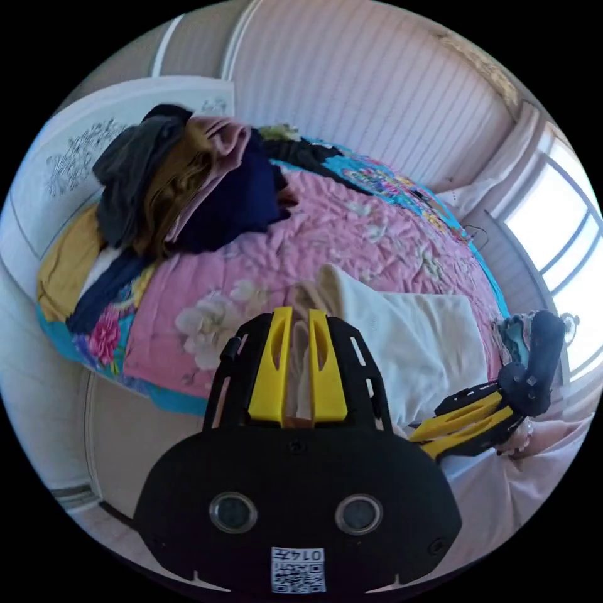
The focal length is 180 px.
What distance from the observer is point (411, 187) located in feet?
3.90

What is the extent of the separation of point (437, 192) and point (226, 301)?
2606 mm

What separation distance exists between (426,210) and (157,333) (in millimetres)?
1543

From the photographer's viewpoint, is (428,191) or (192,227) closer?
(192,227)

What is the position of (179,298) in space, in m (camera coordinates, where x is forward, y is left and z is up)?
(0.272, 0.223, 0.016)

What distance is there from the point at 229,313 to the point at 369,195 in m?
0.83

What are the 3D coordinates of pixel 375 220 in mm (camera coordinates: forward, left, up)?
(598, -280, 335)

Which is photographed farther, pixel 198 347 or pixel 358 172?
pixel 358 172

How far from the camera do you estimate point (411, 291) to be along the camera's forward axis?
1.522ft

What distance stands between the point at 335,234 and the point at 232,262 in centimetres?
29.8

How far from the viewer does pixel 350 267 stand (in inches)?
16.50

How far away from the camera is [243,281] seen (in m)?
0.32

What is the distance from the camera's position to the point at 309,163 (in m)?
0.74

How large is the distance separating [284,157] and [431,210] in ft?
3.73

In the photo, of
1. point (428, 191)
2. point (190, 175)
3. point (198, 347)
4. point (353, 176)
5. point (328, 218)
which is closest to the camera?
point (190, 175)

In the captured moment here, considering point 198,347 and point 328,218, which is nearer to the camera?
point 198,347

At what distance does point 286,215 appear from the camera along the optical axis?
44.5cm

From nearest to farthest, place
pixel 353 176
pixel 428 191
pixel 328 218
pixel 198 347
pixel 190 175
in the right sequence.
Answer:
pixel 190 175, pixel 198 347, pixel 328 218, pixel 353 176, pixel 428 191

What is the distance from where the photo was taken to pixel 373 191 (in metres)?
0.80

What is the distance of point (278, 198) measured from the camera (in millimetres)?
413

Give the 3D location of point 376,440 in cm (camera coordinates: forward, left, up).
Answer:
(4.6, -2.5, -4.4)

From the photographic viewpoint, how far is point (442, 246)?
0.70m

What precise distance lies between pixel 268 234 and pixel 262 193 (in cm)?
10.9
